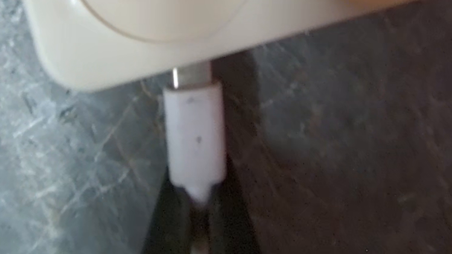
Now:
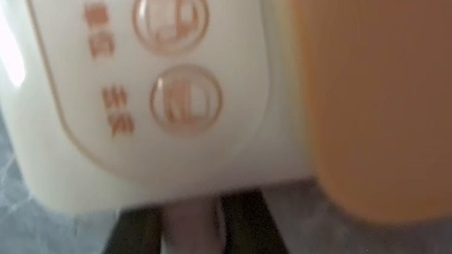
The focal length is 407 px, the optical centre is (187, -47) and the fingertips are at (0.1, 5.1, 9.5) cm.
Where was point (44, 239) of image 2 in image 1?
[125, 233]
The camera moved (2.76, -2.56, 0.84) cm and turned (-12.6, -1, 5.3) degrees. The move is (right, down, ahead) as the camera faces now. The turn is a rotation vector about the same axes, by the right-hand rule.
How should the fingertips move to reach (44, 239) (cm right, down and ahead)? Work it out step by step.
Same point in image 1: (125, 233)
Lens distortion: small
Corrected for the turn = (125, 233) rotated by (12.6, 1, -5.3) degrees = (158, 120)
Disparity in y = 120 - 239 = -119 px
Pixels from centre = 120 - (-47) = 167 px
Depth = (focal length × move down - pixels from centre × move ahead) / disparity = (407 × (-2.56) - 167 × 0.84) / (-119) = (-1041.92 - 140.28) / (-119) = -1182.2 / (-119) = 9.9 cm
Right of the camera ≈ -3.5 cm
Down from the camera ≈ 6.5 cm
Offset = (right, down, depth) - fingertips = (-3.5, 6.5, 9.9) - (0.1, 5.1, 9.5) = (-3.6, 1.4, 0.4) cm
Between the fingers? maybe
